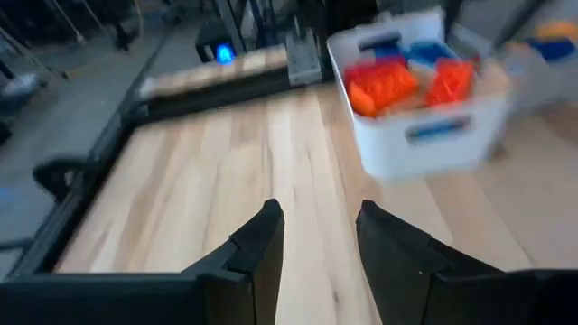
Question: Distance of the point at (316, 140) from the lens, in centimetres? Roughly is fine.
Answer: The depth is 37 centimetres.

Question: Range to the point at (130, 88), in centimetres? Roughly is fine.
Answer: It's roughly 290 centimetres from the lens.

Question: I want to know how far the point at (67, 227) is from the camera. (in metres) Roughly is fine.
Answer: The camera is 0.34 metres from the point at (67, 227).

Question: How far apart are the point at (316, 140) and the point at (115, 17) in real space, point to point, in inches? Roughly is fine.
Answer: Around 185 inches, point to point.

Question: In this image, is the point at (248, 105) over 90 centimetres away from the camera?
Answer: no

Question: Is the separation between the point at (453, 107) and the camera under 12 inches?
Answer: yes

